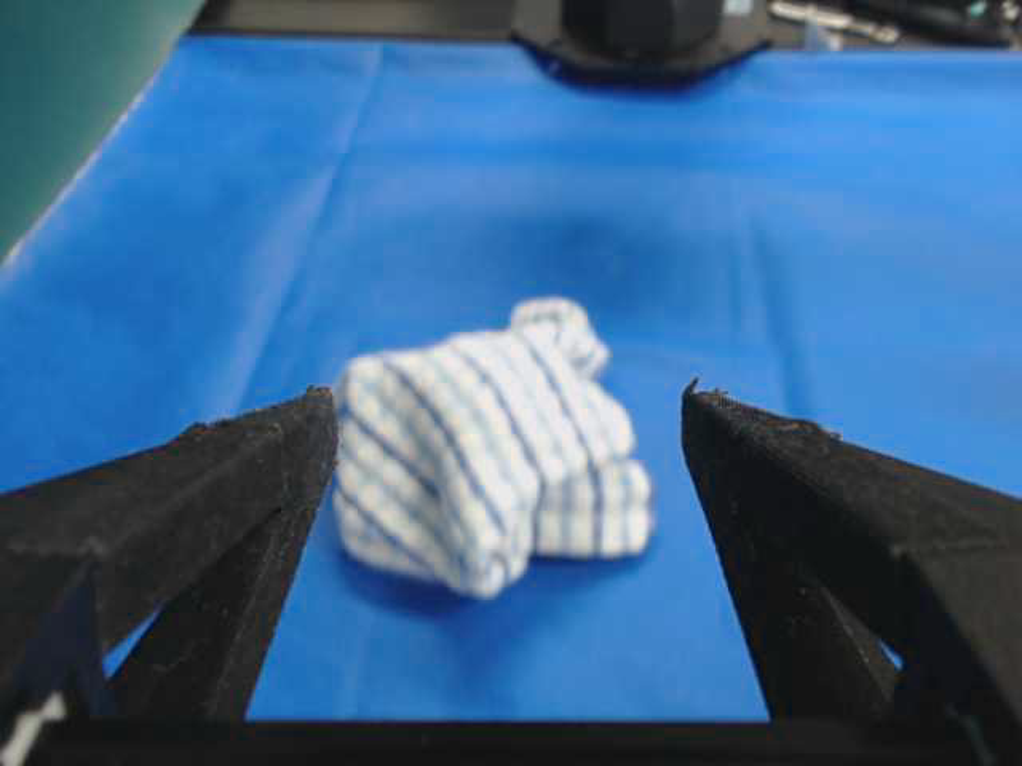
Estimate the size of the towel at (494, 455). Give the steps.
Real span ≈ 13.8 cm
Endpoints: (334, 507), (626, 413)
Apparent span = √((626 - 334)² + (507 - 413)²) = 307 px
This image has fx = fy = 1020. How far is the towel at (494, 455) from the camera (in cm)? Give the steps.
Distance = focal length · real span / apparent span = 1020 · 13.8 / 307 = 45.9 cm
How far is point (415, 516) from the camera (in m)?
0.432
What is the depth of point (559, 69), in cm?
77.7
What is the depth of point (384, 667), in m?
0.422
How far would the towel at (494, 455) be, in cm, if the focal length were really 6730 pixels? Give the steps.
Distance = focal length · real span / apparent span = 6730 · 13.8 / 307 = 302.5 cm
